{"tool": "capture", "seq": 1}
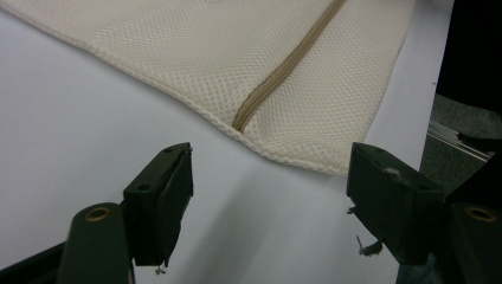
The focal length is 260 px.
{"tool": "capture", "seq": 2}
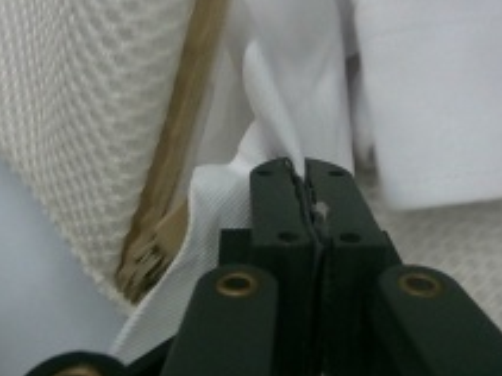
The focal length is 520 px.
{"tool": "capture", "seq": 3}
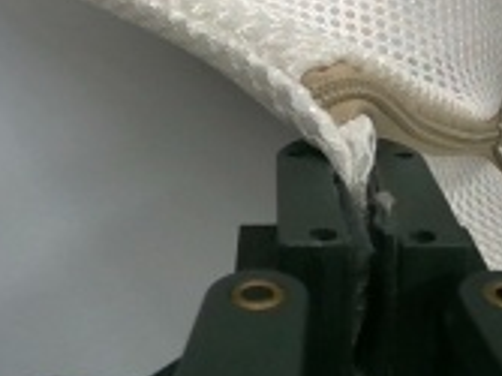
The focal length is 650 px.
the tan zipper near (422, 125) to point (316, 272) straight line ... 9.5 cm
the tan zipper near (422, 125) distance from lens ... 16.4 cm
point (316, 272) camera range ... 8.0 cm
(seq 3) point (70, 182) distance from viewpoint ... 17.6 cm
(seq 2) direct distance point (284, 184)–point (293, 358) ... 3.2 cm
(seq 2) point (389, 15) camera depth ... 13.3 cm
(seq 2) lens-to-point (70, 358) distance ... 6.2 cm
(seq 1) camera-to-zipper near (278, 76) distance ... 18.9 cm
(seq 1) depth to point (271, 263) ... 12.7 cm
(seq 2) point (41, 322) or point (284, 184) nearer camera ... Point (284, 184)
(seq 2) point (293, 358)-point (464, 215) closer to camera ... Point (293, 358)
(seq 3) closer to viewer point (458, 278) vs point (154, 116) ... Point (458, 278)
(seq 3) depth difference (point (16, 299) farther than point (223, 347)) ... 8.8 cm
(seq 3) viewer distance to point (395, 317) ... 8.0 cm
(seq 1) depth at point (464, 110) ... 116.6 cm
